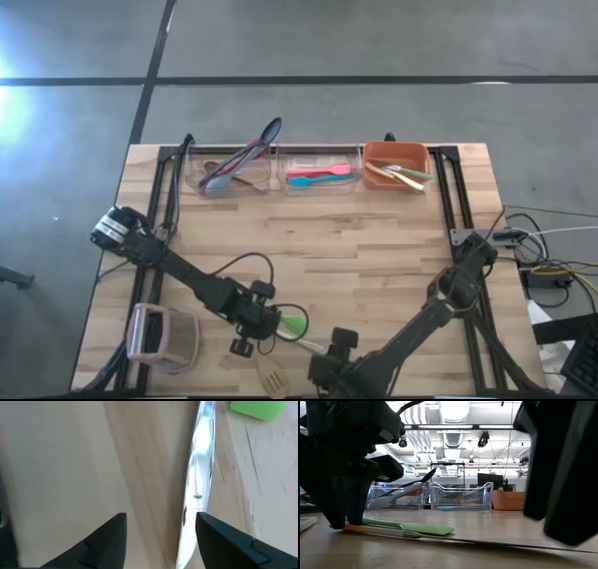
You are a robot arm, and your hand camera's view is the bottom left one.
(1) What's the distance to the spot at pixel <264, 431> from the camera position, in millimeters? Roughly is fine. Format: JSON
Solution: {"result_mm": 142}
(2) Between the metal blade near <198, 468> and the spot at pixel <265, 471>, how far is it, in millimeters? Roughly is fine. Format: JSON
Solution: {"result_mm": 47}
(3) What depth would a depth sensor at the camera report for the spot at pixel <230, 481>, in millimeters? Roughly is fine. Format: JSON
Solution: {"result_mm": 137}
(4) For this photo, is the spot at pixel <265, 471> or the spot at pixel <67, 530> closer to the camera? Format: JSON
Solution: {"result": "spot at pixel <67, 530>"}
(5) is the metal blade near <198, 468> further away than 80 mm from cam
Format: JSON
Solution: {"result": true}
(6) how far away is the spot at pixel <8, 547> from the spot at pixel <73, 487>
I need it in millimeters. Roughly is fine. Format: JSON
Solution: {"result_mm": 46}
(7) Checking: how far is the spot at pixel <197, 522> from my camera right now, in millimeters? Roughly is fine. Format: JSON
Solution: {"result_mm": 105}
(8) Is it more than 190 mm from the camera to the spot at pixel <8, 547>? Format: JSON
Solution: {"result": false}
